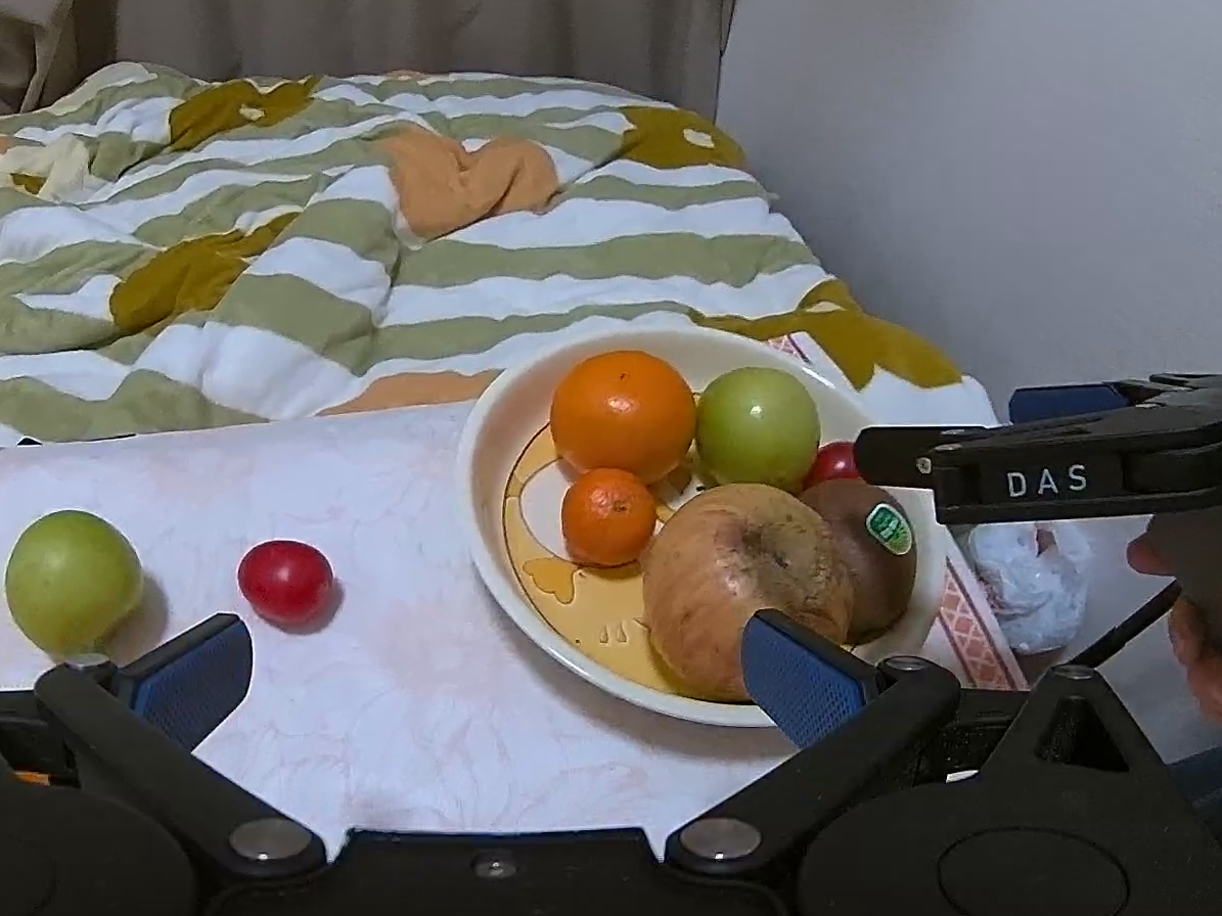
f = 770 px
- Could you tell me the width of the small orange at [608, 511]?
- approximately 35 mm
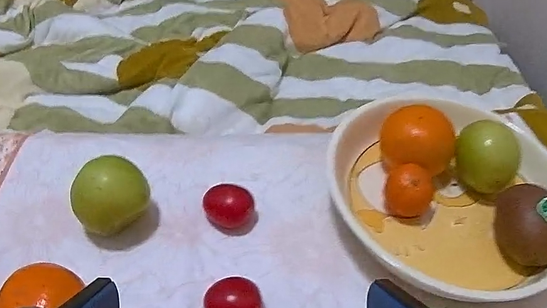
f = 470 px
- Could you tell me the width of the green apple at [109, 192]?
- approximately 51 mm
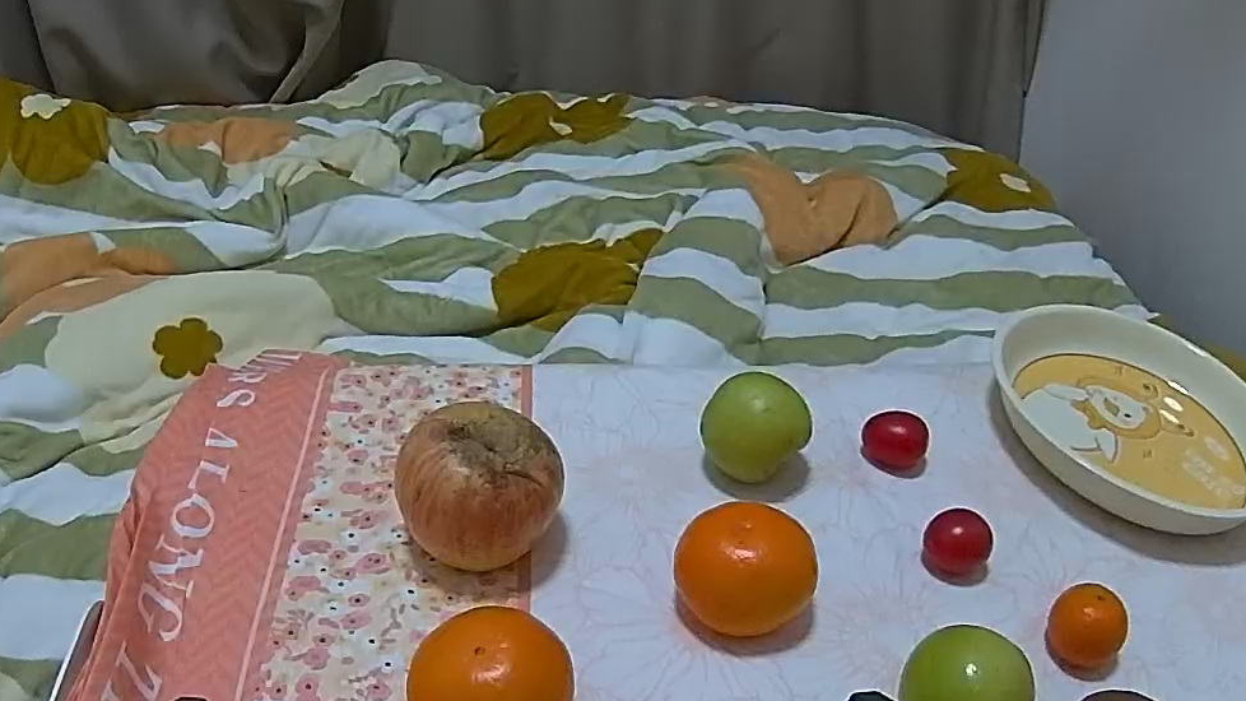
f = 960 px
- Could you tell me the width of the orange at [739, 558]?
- approximately 58 mm
